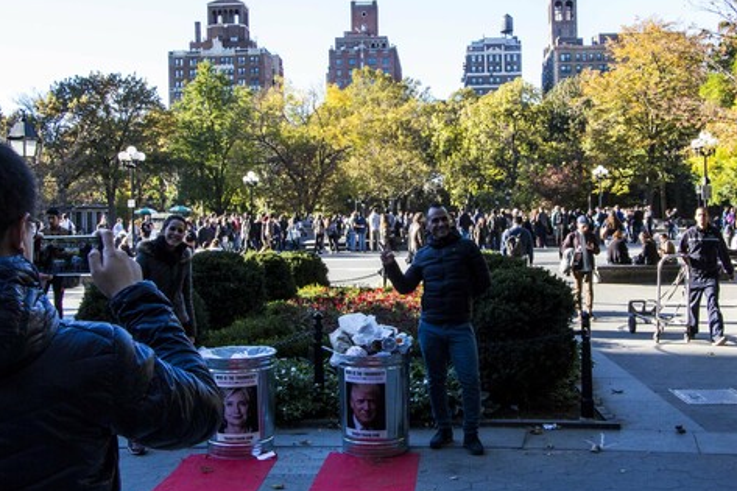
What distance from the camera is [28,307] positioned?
1.57m

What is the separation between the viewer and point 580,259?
1409 centimetres

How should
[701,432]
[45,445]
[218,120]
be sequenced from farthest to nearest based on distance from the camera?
[218,120] > [701,432] > [45,445]

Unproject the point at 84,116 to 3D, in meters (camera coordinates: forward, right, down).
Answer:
(51.77, -17.73, -8.09)

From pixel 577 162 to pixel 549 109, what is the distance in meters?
3.74

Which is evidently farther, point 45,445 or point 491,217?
point 491,217

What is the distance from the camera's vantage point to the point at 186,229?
7.15 m

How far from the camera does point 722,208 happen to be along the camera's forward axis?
186 feet

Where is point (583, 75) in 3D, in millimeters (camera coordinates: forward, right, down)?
(53300, 14030, -11081)

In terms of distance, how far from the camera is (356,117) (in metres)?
50.9

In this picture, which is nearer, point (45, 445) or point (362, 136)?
point (45, 445)

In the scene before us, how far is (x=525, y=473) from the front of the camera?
5921 millimetres

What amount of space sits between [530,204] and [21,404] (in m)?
46.9

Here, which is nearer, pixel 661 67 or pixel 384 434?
pixel 384 434

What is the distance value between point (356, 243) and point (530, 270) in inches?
1135

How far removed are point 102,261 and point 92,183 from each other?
5305cm

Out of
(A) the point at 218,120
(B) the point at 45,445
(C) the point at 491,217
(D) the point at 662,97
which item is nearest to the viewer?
(B) the point at 45,445

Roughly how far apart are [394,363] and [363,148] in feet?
144

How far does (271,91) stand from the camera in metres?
52.3

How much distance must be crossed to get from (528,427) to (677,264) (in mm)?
13443

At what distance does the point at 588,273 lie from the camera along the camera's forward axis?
13.9m

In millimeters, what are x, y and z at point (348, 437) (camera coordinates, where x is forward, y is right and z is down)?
(6348, -156, 1482)

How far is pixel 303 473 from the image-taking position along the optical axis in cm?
605
